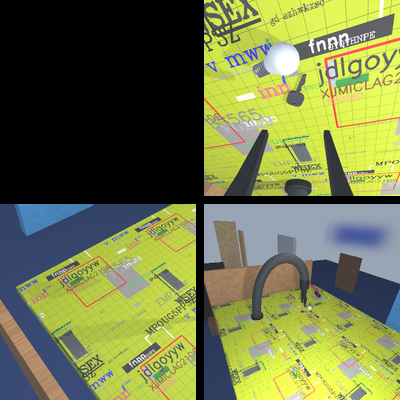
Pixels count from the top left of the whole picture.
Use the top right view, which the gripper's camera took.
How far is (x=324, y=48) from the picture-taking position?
13.5 cm

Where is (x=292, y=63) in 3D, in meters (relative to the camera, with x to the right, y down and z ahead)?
(-0.009, -0.036, 0.116)

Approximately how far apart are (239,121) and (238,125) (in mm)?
16

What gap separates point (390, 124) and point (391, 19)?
173mm

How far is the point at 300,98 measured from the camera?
6.89 inches

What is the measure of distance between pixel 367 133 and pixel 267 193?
1.554 ft

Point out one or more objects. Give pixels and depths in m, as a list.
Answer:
- bulb (278,60): 0.112 m
- key (296,94): 0.171 m

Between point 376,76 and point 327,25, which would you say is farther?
point 376,76

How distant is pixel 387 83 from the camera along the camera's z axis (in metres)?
0.155

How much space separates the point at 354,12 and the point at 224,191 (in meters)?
0.790

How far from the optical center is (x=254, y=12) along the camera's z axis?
0.121 metres

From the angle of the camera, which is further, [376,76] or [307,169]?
[307,169]

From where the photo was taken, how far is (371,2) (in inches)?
4.27

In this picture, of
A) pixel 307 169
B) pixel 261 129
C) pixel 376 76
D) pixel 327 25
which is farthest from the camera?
pixel 307 169

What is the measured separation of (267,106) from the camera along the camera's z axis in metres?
0.193

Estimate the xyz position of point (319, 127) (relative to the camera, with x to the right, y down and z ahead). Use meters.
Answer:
(0.035, 0.058, 0.214)

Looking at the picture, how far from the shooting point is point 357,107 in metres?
0.181

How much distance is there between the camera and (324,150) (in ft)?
0.844
